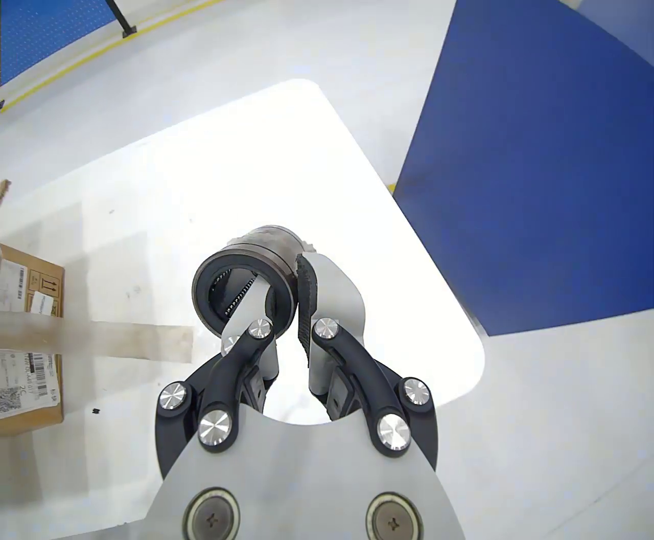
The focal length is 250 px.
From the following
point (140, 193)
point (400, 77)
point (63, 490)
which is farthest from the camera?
point (400, 77)

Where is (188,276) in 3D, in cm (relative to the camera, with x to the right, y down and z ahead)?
(-18.1, 1.9, 36.2)

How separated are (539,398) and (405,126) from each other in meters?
1.322

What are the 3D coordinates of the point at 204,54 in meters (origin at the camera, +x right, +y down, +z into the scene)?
(-0.752, -1.473, 1.654)

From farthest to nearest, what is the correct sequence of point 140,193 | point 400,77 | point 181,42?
point 181,42, point 400,77, point 140,193

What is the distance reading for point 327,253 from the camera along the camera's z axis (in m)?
0.355

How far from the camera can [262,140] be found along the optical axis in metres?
0.442

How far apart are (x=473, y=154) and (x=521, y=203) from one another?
5.75 inches

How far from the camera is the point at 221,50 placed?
5.396ft

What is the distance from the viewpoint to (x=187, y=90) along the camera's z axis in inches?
60.07

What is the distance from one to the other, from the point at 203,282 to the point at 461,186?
2.209 ft

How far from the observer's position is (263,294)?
110 mm

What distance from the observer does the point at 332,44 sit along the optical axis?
155.2 cm

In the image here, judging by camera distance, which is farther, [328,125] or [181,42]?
[181,42]

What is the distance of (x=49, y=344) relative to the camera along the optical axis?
313 mm

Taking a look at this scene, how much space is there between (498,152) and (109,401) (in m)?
0.771

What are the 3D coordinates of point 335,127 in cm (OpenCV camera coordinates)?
(4.1, -24.5, 43.6)

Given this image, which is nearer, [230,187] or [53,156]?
[230,187]

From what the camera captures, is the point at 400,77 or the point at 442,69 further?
the point at 400,77

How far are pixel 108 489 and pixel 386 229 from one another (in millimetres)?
481

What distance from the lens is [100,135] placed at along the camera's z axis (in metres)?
1.475

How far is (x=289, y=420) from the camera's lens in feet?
0.924

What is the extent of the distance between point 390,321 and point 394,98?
147.0 centimetres
